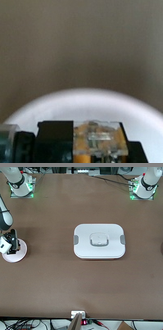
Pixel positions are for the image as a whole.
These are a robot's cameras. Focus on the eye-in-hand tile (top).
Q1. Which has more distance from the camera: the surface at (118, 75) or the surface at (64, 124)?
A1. the surface at (118, 75)

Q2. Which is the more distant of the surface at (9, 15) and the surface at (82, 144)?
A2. the surface at (9, 15)

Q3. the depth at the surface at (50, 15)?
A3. 25.8 centimetres

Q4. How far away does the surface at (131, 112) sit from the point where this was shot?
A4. 24.1 centimetres

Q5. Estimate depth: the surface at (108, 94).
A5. 24.0 centimetres

